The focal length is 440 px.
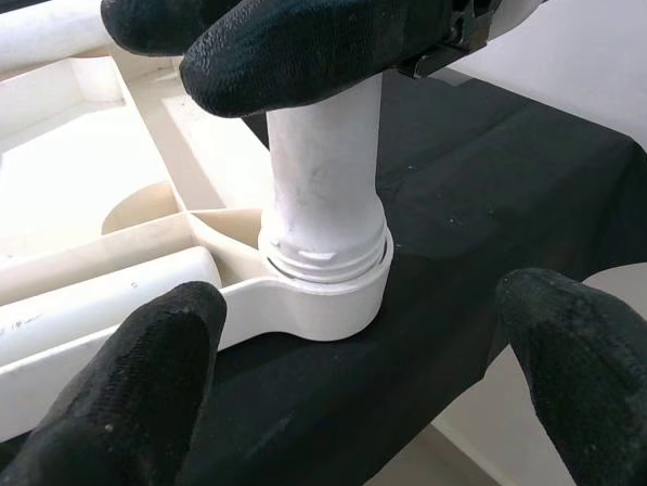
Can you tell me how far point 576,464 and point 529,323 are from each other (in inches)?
0.90

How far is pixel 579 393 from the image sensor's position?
2.76 inches

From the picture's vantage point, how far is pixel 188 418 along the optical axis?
0.077 metres

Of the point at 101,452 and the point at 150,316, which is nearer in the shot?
the point at 101,452

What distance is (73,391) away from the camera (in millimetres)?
68

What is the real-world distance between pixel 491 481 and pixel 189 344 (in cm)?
88.2

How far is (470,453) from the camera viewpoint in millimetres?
804

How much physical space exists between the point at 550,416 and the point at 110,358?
3.02 inches

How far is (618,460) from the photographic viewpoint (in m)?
0.061

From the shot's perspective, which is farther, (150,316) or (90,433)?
(150,316)

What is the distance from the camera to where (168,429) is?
6.9cm

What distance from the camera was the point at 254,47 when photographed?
0.063 metres

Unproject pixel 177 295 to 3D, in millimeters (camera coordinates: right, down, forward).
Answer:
(-31, 11, 93)

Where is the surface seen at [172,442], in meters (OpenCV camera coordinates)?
(-0.025, 0.033, 0.073)

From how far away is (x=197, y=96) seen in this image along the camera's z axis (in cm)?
7.2

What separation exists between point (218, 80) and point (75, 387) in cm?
5.2

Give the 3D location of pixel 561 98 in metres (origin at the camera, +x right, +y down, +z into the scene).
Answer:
(0.222, -0.135, 0.403)

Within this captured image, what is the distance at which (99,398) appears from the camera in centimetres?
5.8
